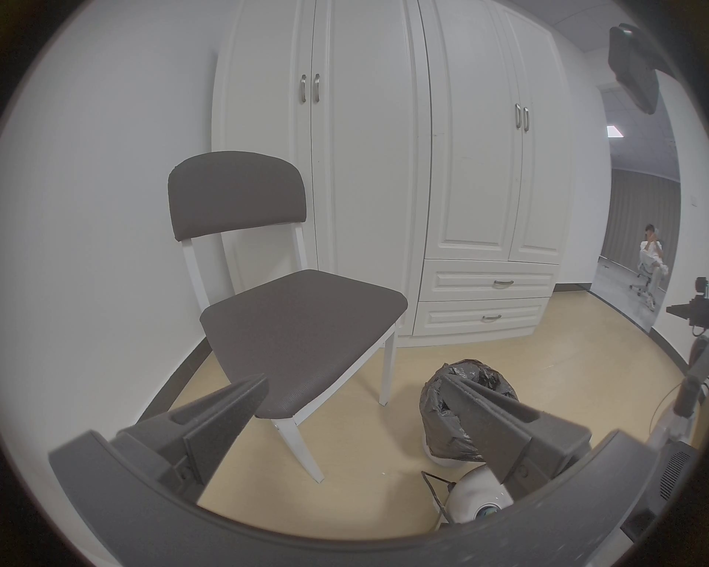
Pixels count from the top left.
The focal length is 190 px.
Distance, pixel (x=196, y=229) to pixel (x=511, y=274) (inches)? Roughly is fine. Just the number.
44
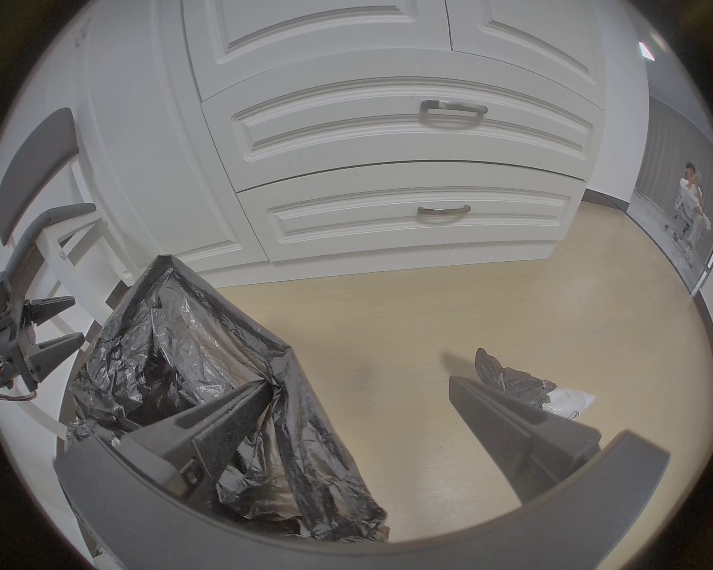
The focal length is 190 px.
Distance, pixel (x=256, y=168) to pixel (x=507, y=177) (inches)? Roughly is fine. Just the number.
18
